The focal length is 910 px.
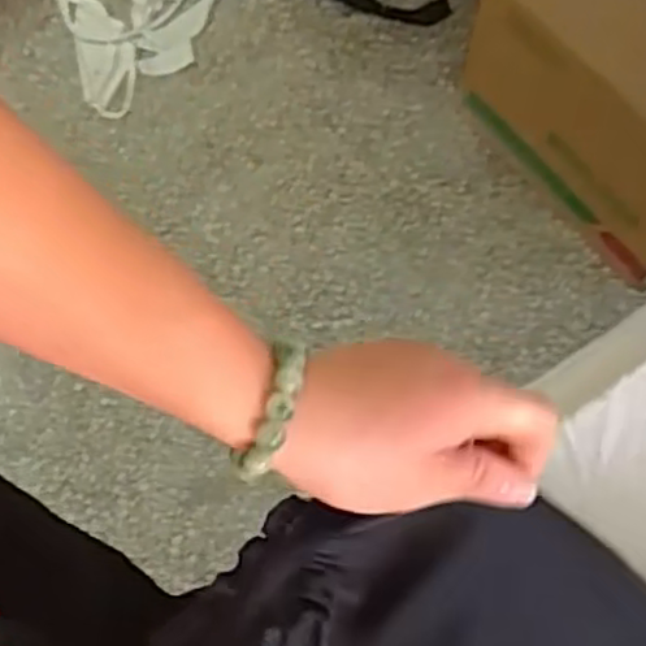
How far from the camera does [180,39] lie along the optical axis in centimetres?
178.6

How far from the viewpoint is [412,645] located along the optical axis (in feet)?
1.48

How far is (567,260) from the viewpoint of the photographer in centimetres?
155.5

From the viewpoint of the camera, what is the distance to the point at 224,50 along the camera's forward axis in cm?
174.3

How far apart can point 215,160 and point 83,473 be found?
2.026ft

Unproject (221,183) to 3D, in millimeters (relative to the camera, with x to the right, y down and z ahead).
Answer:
(-186, -240, 1647)

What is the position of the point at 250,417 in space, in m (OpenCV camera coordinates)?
(-0.031, 0.040, 0.368)

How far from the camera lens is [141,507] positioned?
4.504 feet

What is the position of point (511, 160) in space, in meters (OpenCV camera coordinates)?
(0.314, -0.267, 1.618)

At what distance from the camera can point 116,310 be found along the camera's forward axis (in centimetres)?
35.8

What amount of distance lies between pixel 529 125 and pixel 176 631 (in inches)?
50.58

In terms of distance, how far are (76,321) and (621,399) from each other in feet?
1.01

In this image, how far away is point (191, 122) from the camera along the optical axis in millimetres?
1692

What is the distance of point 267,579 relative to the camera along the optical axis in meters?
0.46

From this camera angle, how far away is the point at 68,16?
1766 millimetres

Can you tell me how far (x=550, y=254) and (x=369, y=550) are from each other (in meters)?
1.18
